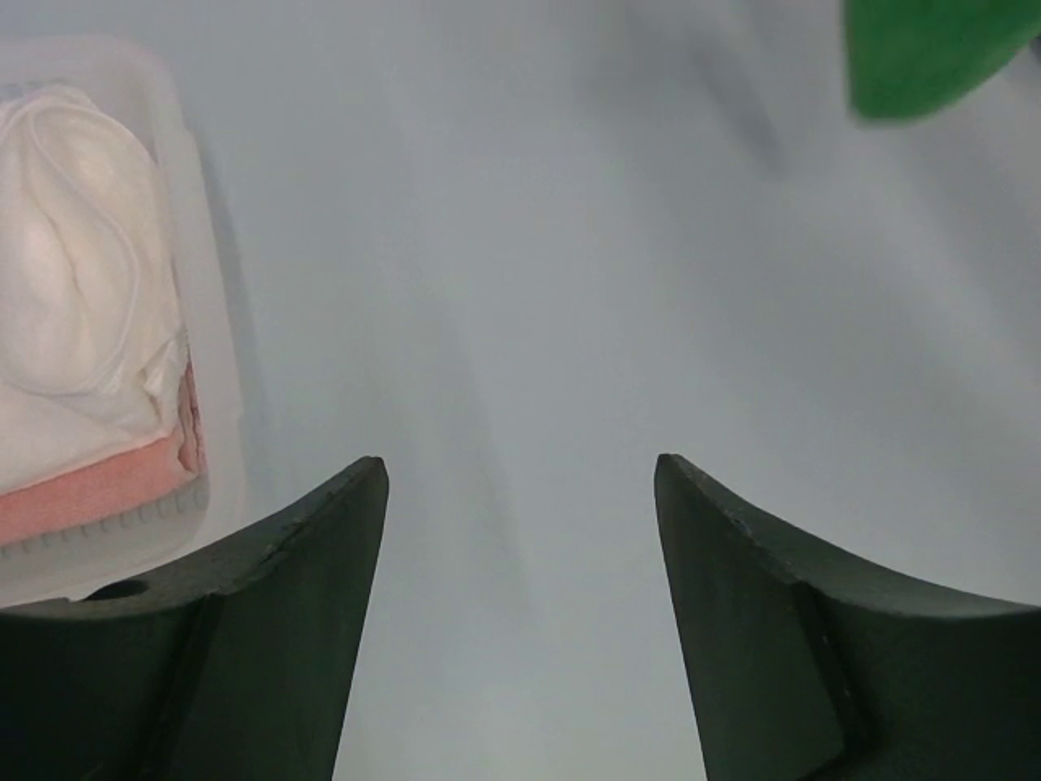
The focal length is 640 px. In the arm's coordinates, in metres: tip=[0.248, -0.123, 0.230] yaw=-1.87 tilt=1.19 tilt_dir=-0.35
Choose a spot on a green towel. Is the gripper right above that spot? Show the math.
Green towel: at (919, 52)
Going straight down, the gripper lands at: (473, 545)
Error right in the image ≈ 0.207 m
Error up in the image ≈ 0.224 m
Image right, in the arm's axes = (cos(yaw), sin(yaw)) = (cos(-1.87), sin(-1.87)) = (-0.295, -0.956)
Image up, in the arm's axes = (-sin(yaw), cos(yaw)) = (0.956, -0.295)
Move = error right × image right + error up × image up = 0.207 × (-0.295, -0.956) + 0.224 × (0.956, -0.295) = (0.153, -0.264) m
Goal = tip + move = (0.248, -0.123) + (0.153, -0.264) = (0.401, -0.387) m
Distance to move = √(0.153² + (-0.264)²) = 0.305 m
Lined up (within 0.02 m)? 0.305 ≥ 0.02, so no
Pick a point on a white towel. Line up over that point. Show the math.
White towel: at (91, 332)
Going straight down, the gripper lands at: (473, 545)
Error right in the image ≈ -0.180 m
Error up in the image ≈ 0.088 m
Image right, in the arm's axes = (cos(yaw), sin(yaw)) = (cos(-1.87), sin(-1.87)) = (-0.295, -0.956)
Image up, in the arm's axes = (-sin(yaw), cos(yaw)) = (0.956, -0.295)
Move = error right × image right + error up × image up = -0.180 × (-0.295, -0.956) + 0.088 × (0.956, -0.295) = (0.137, 0.146) m
Goal = tip + move = (0.248, -0.123) + (0.137, 0.146) = (0.385, 0.023) m
Distance to move = √(0.137² + 0.146²) = 0.200 m
Already lined up (within 0.02 m)? 0.200 ≥ 0.02, so no
